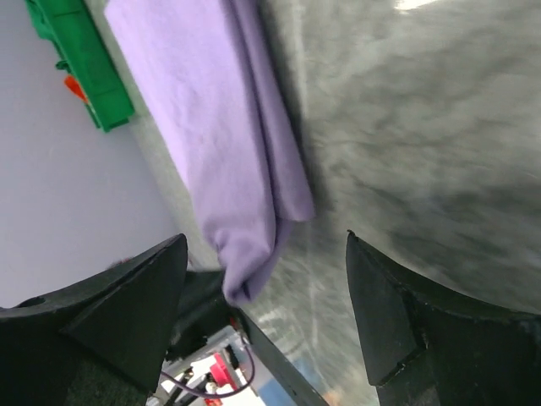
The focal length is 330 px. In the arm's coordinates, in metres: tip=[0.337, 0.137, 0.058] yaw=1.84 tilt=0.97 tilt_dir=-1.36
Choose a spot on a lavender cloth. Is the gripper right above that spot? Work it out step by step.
Lavender cloth: at (196, 55)
Where the gripper would land: (343, 199)
Error right in the picture ≈ -0.114 m
Error up in the picture ≈ 0.037 m
Picture right, in the arm's axes = (cos(yaw), sin(yaw)) = (cos(1.84), sin(1.84)) = (-0.266, 0.964)
Picture up, in the arm's axes = (-sin(yaw), cos(yaw)) = (-0.964, -0.266)
Move = error right × picture right + error up × picture up = -0.114 × (-0.266, 0.964) + 0.037 × (-0.964, -0.266) = (-0.005, -0.120) m
Target = tip + move = (0.337, 0.137) + (-0.005, -0.120) = (0.332, 0.017) m
Distance to move = √((-0.005)² + (-0.120)²) = 0.120 m
Lined up (within 0.02 m)? 0.120 ≥ 0.02, so no
